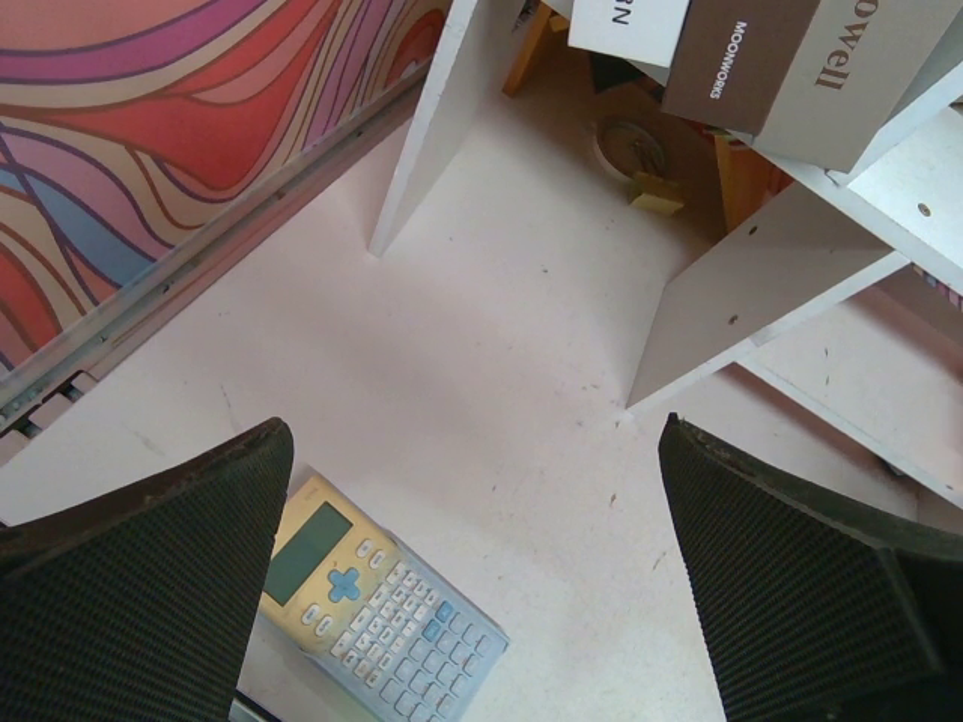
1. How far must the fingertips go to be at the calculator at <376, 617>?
~24.0 centimeters.
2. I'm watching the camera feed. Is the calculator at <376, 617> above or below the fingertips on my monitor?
Below.
